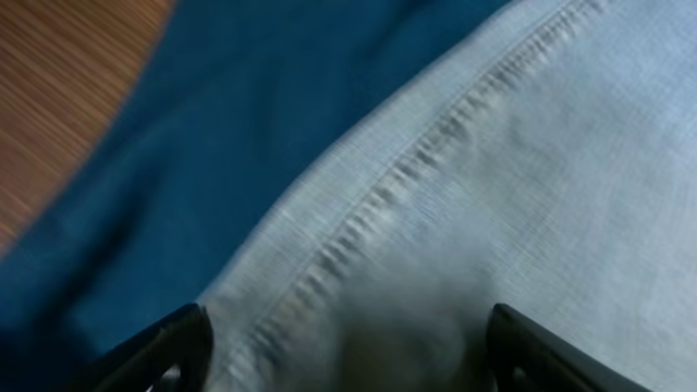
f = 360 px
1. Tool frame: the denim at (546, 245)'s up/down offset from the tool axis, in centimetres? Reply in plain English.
Should be 1.2 cm up.
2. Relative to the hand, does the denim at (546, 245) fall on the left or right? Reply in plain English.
The answer is right.
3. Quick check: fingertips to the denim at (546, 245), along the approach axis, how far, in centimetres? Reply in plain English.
Something like 1.9 cm.
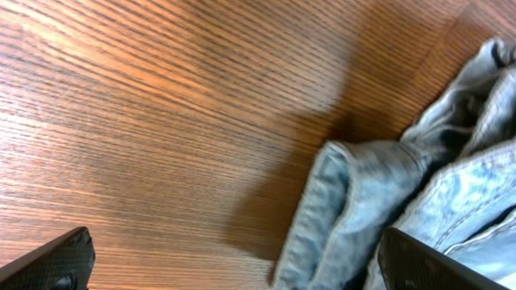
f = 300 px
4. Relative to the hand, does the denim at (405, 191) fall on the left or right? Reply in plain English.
The answer is right.
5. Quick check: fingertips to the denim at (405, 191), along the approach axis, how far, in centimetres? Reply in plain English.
Something like 4.5 cm.
